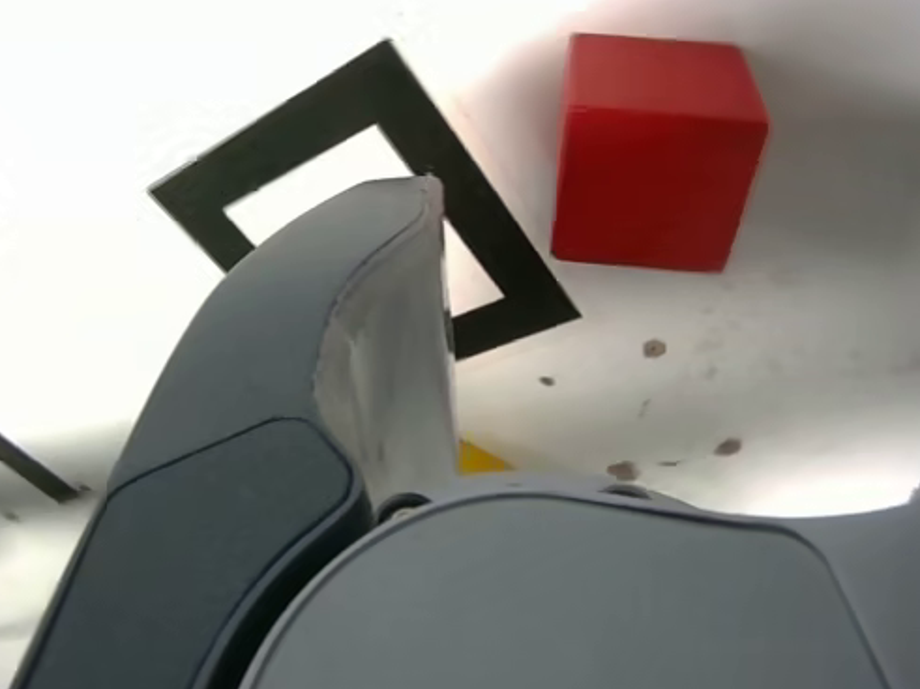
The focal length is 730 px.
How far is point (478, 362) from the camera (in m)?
0.254
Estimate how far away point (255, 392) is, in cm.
8.0
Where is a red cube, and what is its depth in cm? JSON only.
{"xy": [664, 118], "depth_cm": 14.7}
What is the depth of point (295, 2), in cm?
18.6
